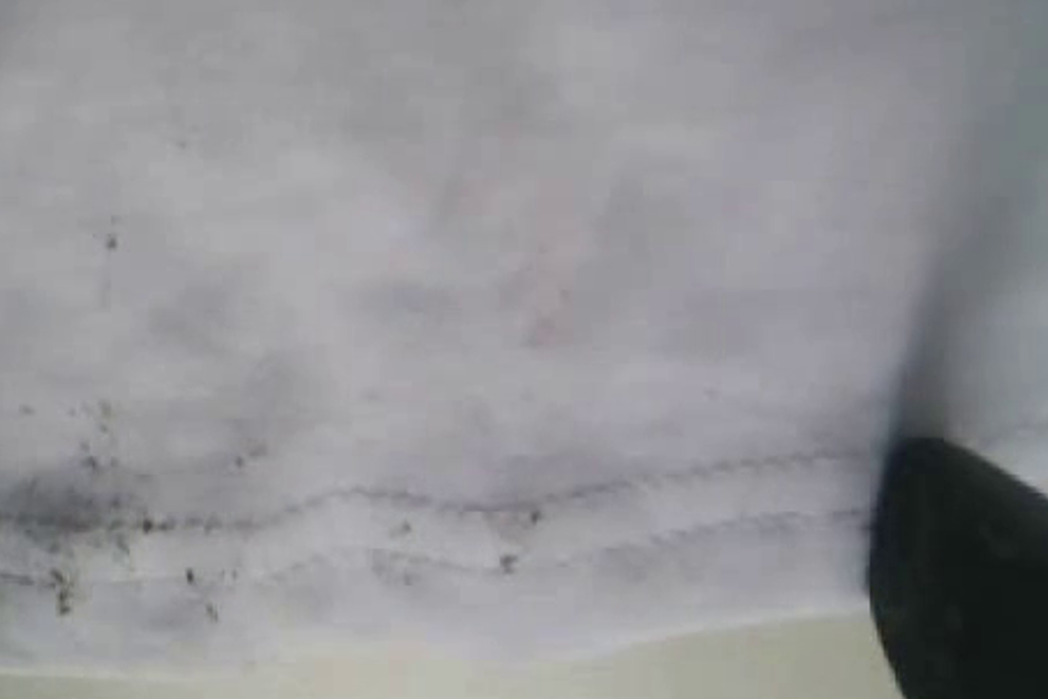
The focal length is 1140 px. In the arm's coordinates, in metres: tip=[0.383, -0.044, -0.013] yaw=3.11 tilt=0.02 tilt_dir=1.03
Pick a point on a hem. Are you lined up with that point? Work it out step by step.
Hem: pixel (426, 533)
Spot straight below the gripper: (437, 532)
Offset right in the picture ≈ -0.001 m
Offset up in the picture ≈ 0.000 m
Picture right, in the arm's axes = (cos(yaw), sin(yaw)) = (cos(3.11), sin(3.11)) = (-1.000, 0.032)
Picture up, in the arm's axes = (-sin(yaw), cos(yaw)) = (-0.032, -1.000)
Move = offset right * picture right + offset up * picture up = -0.001 * (-1.000, 0.032) + 0.000 * (-0.032, -1.000) = (0.001, 0.000) m
Target = tip + move = (0.383, -0.044) + (0.001, 0.000) = (0.384, -0.044) m
Distance to move = sqrt(0.001^2 + 0.000^2) = 0.001 m
Lined up (within 0.02 m)? 0.001 < 0.02, so yes
